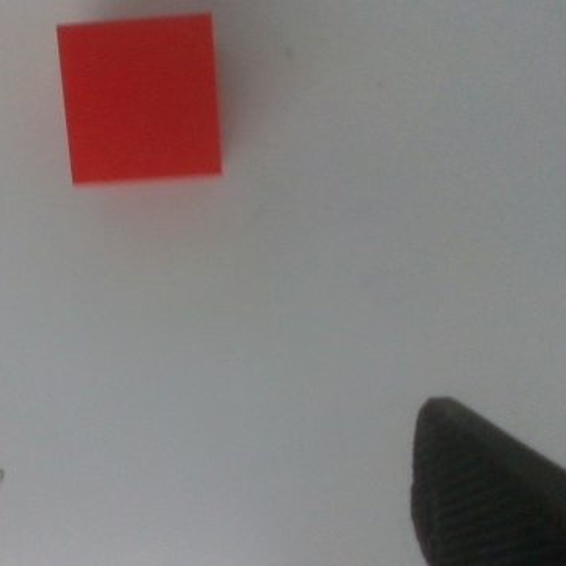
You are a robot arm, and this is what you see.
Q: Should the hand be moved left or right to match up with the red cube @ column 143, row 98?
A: Left.
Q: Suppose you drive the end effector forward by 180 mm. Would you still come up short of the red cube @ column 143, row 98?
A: no
